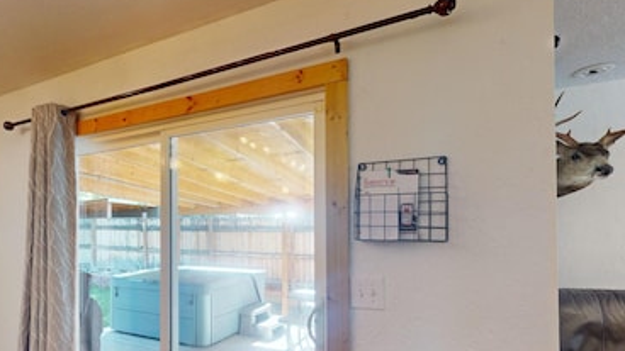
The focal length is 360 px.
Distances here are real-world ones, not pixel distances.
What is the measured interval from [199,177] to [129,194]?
558 mm

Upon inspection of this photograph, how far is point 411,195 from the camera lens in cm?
145

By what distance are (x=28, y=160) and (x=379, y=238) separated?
94.9 inches

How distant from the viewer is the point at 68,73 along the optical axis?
7.29 ft

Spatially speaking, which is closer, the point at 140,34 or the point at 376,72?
the point at 376,72

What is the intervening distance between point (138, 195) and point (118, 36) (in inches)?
34.8

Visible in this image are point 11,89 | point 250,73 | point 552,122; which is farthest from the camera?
point 11,89

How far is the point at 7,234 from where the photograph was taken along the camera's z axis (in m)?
2.24

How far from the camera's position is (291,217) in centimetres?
175

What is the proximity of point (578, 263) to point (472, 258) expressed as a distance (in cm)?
191

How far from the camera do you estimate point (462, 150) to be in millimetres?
1462

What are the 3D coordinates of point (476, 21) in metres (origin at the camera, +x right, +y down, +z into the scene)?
(0.54, -0.52, 1.50)

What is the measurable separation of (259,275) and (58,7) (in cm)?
160

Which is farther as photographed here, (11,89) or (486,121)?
(11,89)

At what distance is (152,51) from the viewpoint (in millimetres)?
1989

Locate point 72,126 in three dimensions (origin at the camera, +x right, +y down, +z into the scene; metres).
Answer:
(-1.48, -0.30, 2.03)

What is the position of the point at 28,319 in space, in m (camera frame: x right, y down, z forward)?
(-1.69, 0.85, 1.78)

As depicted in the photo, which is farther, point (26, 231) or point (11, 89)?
point (11, 89)

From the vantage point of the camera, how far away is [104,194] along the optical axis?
220 centimetres

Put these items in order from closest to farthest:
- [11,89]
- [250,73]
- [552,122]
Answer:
[552,122]
[250,73]
[11,89]

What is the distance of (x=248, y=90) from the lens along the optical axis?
172cm

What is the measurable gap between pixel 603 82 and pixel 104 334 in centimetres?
376

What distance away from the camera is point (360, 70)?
1.61m
